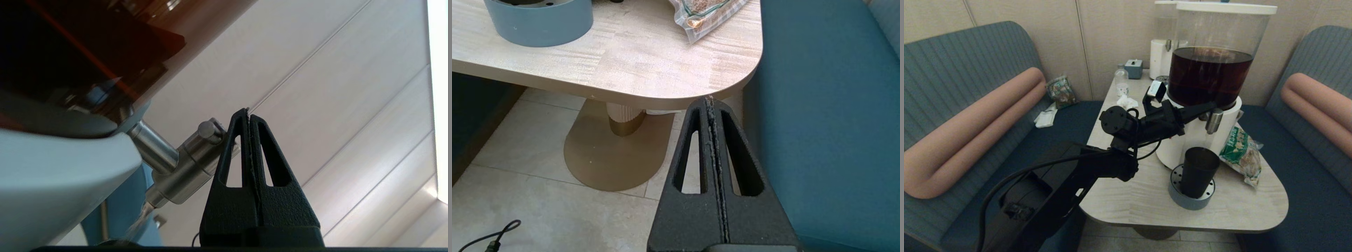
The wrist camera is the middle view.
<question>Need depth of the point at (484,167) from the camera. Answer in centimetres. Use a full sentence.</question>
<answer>The distance from the camera to the point at (484,167) is 96.1 cm.</answer>
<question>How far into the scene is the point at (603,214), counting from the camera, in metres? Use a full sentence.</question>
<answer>In this image, the depth of the point at (603,214) is roughly 0.898 m.</answer>
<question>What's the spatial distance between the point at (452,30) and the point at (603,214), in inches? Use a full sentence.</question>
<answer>The distance of the point at (452,30) from the point at (603,214) is about 27.0 in.</answer>
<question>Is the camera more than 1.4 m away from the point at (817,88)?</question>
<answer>No.</answer>
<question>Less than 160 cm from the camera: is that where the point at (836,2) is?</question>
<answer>Yes.</answer>
